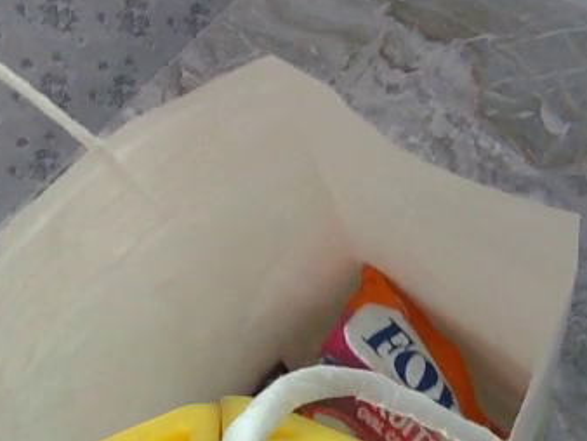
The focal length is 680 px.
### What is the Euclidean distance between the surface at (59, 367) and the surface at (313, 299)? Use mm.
Roughly 122 millimeters.

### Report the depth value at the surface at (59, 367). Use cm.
24.2 centimeters from the camera.

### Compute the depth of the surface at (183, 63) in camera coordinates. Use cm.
The depth is 66.5 centimeters.

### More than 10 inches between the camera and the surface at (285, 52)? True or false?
true

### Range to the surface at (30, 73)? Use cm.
That's 63.4 centimeters.

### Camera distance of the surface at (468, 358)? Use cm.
That's 33.3 centimeters.

